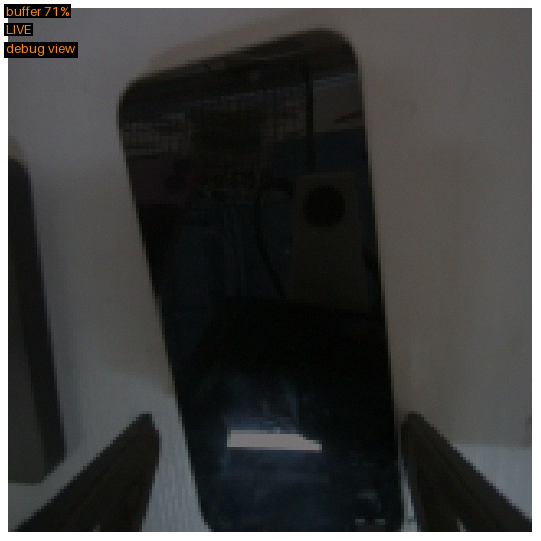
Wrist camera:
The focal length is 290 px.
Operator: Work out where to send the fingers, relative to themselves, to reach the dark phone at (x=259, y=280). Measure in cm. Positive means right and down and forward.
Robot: (-0.5, -4.2, 1.7)
